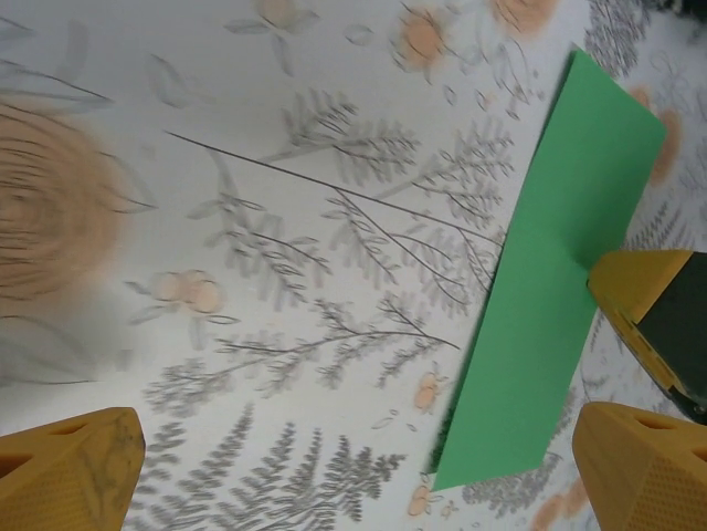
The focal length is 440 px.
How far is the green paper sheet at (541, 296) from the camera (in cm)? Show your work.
Actual size ≈ 20.4 cm
Opposite edges: (473, 481), (620, 88)
Apparent size = √((620 − 473)² + (481 − 88)²) = 420 px
Depth = focal length × actual size ÷ apparent size = 440 × 20.4 ÷ 420 = 21.4 cm
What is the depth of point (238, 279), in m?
0.123
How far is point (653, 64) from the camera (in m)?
0.211
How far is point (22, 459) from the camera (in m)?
0.071
